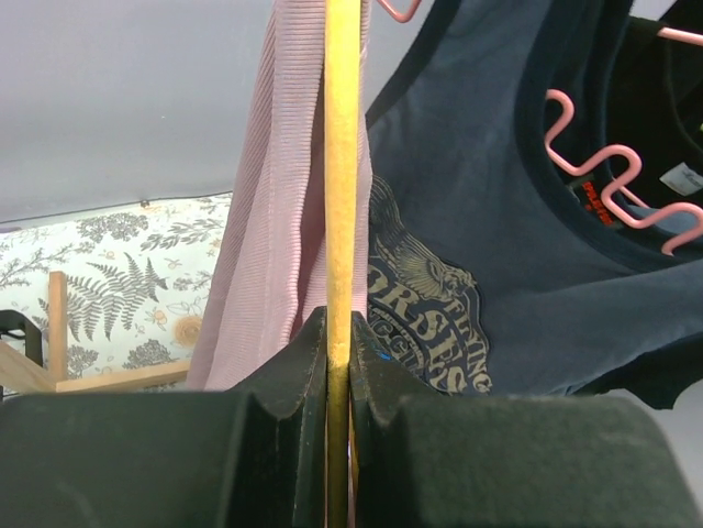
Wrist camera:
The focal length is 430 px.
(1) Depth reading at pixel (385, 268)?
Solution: About 38.5 cm.
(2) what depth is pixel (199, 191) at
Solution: The depth is 60.5 cm.
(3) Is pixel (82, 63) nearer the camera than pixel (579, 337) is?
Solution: no
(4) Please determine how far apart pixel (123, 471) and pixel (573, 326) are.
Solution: Roughly 31.3 cm in a straight line.
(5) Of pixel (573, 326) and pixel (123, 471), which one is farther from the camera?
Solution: That would be pixel (573, 326).
